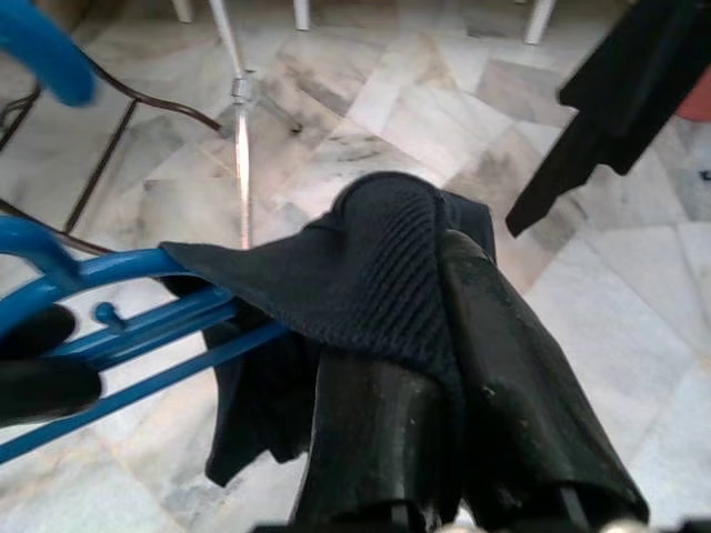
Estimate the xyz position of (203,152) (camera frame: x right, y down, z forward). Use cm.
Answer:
(-38.3, -27.0, 111.9)

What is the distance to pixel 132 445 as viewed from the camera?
2.599 feet

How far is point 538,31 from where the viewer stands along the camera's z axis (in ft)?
4.345

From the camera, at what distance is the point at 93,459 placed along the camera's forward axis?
2.563 ft

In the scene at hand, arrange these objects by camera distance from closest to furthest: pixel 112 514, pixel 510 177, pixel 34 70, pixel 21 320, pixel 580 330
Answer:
pixel 21 320 < pixel 34 70 < pixel 112 514 < pixel 580 330 < pixel 510 177

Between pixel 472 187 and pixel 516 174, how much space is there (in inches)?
4.63

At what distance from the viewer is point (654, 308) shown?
2.999 ft

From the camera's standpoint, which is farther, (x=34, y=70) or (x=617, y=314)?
(x=617, y=314)

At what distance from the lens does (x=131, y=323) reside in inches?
5.52

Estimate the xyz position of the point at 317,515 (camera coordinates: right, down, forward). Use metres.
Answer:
(-0.006, 0.040, 0.070)

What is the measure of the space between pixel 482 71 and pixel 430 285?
1394 mm

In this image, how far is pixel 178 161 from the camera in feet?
3.623

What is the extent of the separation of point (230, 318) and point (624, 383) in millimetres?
899

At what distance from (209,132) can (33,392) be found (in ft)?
3.726

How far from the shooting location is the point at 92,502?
0.749m

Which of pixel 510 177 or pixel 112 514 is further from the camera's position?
pixel 510 177

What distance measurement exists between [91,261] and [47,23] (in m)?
0.083

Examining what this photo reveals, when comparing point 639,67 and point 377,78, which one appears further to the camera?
point 377,78

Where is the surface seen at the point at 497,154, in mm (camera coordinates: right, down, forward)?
(351, -266, 1127)

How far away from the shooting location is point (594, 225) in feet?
3.334

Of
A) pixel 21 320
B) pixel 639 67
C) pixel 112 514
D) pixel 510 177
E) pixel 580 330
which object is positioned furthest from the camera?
pixel 510 177

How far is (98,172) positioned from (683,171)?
135.6cm

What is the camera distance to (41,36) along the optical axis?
14.0 cm
